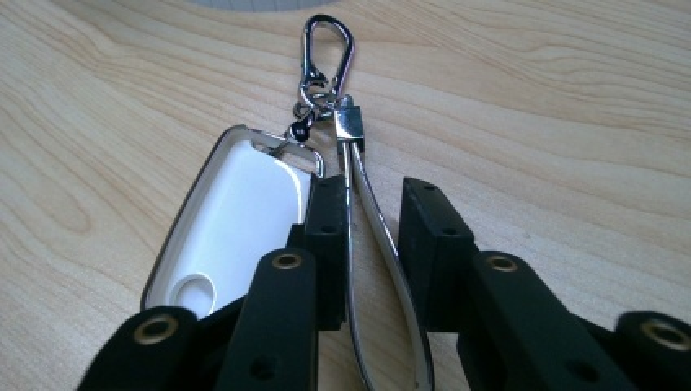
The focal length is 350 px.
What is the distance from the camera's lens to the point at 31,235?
116mm

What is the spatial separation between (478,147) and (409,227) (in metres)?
0.055

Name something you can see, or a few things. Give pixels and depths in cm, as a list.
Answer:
- white key fob [237,220]: 11.6 cm
- silver carabiner [326,49]: 14.8 cm

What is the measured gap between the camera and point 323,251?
7.5 centimetres

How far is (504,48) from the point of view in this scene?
0.480 ft

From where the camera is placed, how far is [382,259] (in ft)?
0.360

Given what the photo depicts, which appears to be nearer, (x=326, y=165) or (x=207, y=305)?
(x=207, y=305)

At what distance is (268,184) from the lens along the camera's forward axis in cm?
12.0

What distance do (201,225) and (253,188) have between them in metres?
0.021

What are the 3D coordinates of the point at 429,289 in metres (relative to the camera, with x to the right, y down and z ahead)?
(0.018, 0.020, 0.076)

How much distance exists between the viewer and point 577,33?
14.9 centimetres

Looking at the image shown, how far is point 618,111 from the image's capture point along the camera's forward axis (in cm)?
13.2

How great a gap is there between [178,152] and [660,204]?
0.546 ft

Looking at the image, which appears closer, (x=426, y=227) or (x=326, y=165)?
(x=426, y=227)

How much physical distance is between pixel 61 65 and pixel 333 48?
4.53 inches

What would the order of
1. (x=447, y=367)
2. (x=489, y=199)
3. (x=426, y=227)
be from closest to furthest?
1. (x=426, y=227)
2. (x=447, y=367)
3. (x=489, y=199)

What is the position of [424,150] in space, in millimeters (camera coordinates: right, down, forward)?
(29, -16, 126)

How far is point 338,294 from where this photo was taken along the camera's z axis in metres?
0.077
